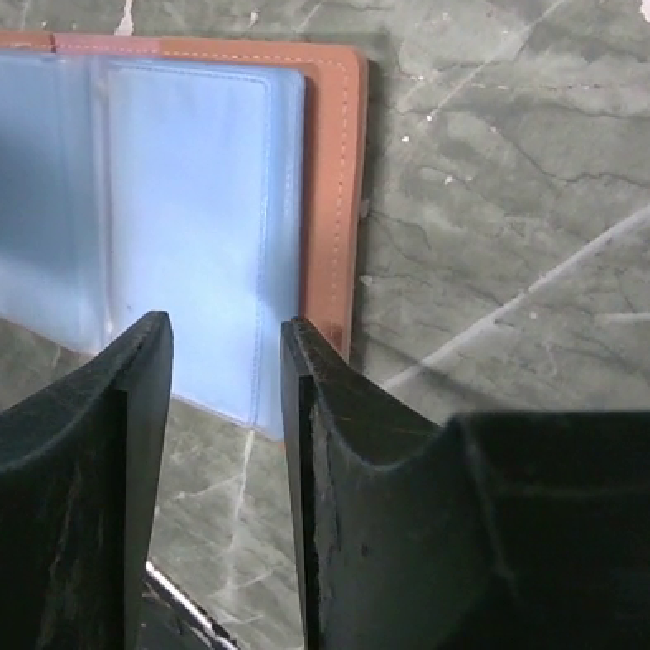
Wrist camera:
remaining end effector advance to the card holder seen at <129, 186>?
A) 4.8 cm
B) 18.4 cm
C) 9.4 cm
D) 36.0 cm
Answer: A) 4.8 cm
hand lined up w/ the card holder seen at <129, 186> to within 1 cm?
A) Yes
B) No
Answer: B) No
